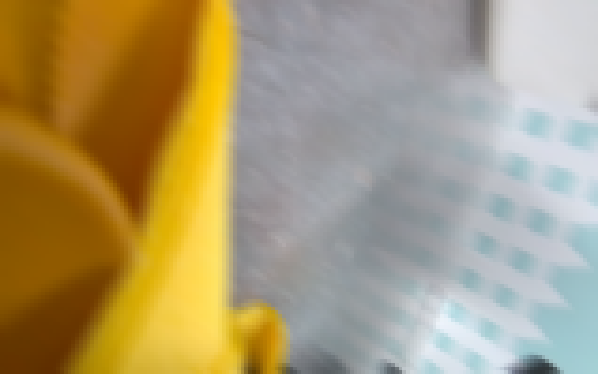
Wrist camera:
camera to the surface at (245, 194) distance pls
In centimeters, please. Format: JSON {"result_cm": 6}
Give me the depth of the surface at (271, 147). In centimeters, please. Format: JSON {"result_cm": 7}
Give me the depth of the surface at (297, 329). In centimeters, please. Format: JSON {"result_cm": 11}
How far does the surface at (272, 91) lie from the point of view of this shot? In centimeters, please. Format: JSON {"result_cm": 6}
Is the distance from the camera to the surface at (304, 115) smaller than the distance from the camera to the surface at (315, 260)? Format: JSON {"result": true}
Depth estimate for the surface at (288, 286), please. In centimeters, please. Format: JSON {"result_cm": 10}
